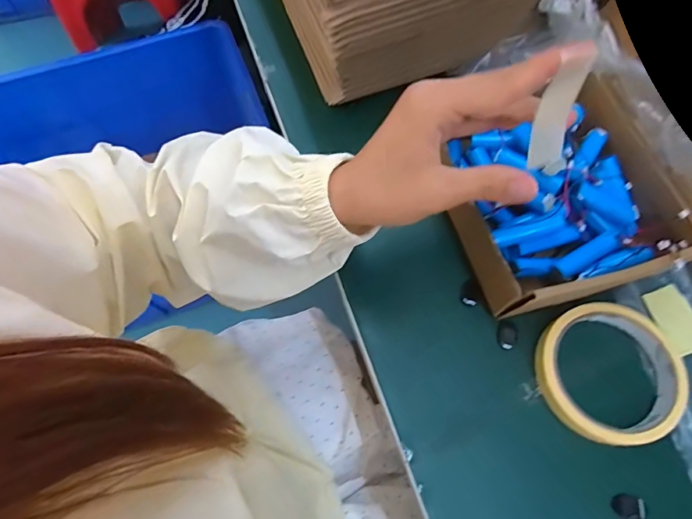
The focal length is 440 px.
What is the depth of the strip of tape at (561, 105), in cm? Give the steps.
Edges: (578, 43), (541, 169)
Real size ≈ 6.8 cm
Apparent size = √((578 - 541)² + (169 - 43)²) = 131 px
Depth = focal length · real size / apparent size = 440 · 6.8 / 131 = 22.8 cm
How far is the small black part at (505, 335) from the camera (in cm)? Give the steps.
Edges: (506, 319), (506, 350)
Real size ≈ 2.2 cm
Apparent size = 350 - 319 = 31 px
Depth = focal length · real size / apparent size = 440 · 2.2 / 31 = 31.2 cm
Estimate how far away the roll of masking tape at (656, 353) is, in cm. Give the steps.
Edges: (534, 371), (687, 372)
Real size ≈ 10.6 cm
Apparent size = √((687 - 534)² + (372 - 371)²) = 153 px
Depth = focal length · real size / apparent size = 440 · 10.6 / 153 = 30.5 cm
